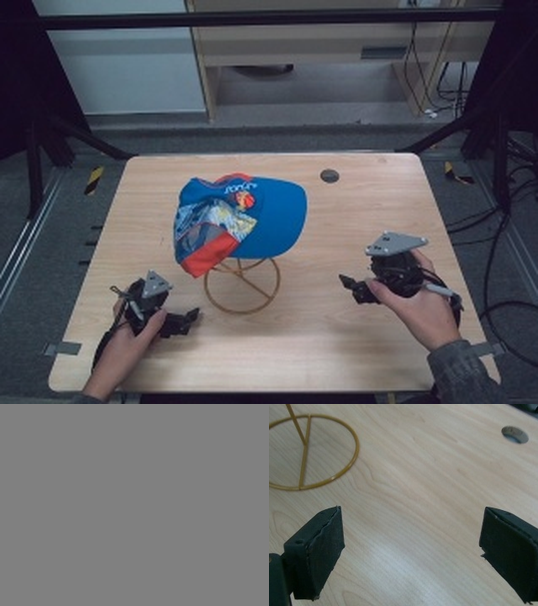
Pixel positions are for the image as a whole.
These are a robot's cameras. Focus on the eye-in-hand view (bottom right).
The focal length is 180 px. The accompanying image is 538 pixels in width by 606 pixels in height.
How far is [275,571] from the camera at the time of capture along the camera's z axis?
55 mm

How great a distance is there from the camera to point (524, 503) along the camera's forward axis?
26.1 cm

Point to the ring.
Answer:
(302, 451)

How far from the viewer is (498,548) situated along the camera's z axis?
0.09 meters

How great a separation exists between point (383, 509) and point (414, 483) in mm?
59

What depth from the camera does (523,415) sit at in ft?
1.25

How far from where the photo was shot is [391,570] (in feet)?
0.63

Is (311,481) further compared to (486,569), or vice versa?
(311,481)

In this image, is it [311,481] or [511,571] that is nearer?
[511,571]

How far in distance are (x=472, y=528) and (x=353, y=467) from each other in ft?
0.59

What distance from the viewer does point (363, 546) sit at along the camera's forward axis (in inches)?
7.94

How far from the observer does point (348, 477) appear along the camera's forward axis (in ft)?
0.81

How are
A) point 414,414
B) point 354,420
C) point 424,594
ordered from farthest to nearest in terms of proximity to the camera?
point 414,414 > point 354,420 > point 424,594

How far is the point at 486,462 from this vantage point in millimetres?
295

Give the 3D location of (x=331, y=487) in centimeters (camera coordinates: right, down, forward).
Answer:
(-9.4, -2.3, 23.5)

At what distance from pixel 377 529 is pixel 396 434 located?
17.1cm

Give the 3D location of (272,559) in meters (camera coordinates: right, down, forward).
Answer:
(-0.045, 0.019, 0.061)

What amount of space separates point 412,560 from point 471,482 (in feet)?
0.48
